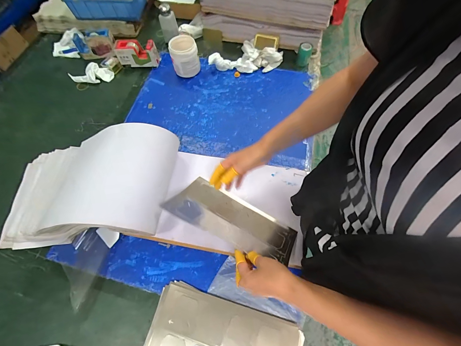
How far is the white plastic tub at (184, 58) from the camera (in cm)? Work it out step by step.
Endpoints: (178, 35), (191, 77)
Physical size ≈ 16.0 cm
Apparent size = √((191 - 178)² + (77 - 35)²) = 44 px
Focal length ≈ 220 px
Distance = focal length × physical size / apparent size = 220 × 16.0 / 44 = 80.0 cm
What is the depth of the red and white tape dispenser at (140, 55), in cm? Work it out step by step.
Endpoints: (114, 53), (159, 53)
Physical size ≈ 16.6 cm
Apparent size = 159 - 114 = 45 px
Distance = focal length × physical size / apparent size = 220 × 16.6 / 45 = 81.2 cm
